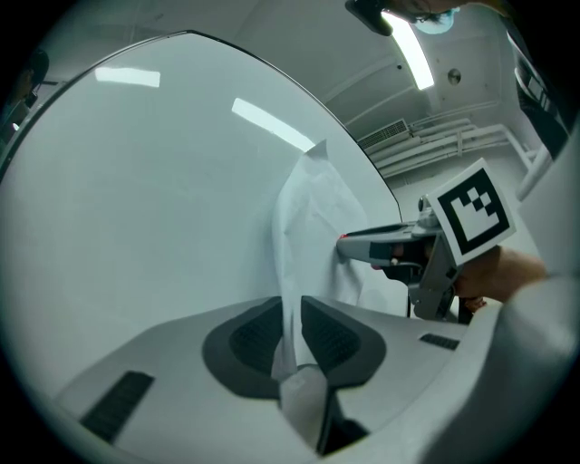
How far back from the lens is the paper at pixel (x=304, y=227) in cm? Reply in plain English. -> About 15.5 cm from the camera.
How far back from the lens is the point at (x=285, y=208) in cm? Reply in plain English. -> About 13.8 cm from the camera.
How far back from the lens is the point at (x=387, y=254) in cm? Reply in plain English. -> About 13.6 cm from the camera.
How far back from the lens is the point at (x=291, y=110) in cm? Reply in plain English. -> About 20.7 cm from the camera.
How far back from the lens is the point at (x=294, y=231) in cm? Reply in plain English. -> About 14.5 cm from the camera.
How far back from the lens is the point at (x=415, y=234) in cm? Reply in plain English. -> About 11.4 cm from the camera.
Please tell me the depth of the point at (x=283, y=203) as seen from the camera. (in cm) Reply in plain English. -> Close to 13.8 cm.
